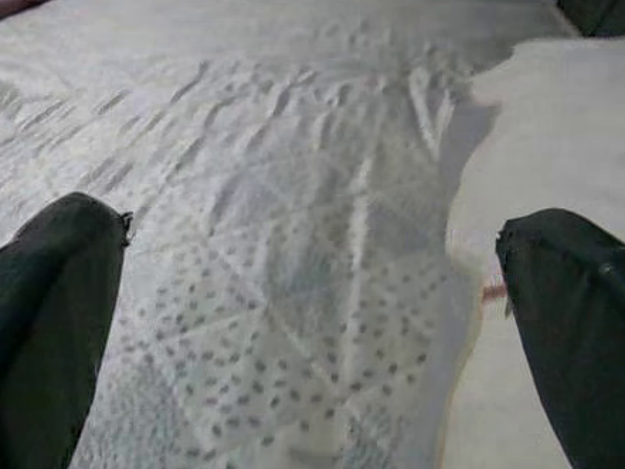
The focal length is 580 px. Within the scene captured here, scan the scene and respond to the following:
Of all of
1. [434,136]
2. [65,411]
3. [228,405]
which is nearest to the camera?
[65,411]

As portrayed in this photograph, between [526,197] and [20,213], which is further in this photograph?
[20,213]

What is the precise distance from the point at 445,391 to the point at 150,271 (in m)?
0.259

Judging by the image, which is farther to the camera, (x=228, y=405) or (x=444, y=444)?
(x=228, y=405)

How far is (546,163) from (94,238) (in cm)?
37.3

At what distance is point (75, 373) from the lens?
0.078 m

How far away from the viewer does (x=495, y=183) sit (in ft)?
1.399

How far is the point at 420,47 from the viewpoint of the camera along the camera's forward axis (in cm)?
103.9

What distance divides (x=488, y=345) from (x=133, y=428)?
0.218m

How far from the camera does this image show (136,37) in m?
1.004

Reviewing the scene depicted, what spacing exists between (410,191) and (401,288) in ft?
0.537

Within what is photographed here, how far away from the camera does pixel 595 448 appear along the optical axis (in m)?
0.082

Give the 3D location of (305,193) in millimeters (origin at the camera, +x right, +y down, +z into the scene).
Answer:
(-9, -43, 611)

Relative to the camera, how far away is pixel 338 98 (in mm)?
829

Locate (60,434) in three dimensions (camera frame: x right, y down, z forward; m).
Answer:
(-0.032, 0.026, 0.074)

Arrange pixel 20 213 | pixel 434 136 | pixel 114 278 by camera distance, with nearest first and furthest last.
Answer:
pixel 114 278, pixel 20 213, pixel 434 136

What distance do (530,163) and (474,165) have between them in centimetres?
6.0

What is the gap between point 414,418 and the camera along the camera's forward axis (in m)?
0.388

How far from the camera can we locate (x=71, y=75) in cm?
84.1

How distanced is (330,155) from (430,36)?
538mm

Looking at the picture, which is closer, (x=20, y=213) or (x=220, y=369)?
(x=220, y=369)

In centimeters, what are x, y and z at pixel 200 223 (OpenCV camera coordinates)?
(-10.8, -1.1, 54.9)

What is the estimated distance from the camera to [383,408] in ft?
1.305
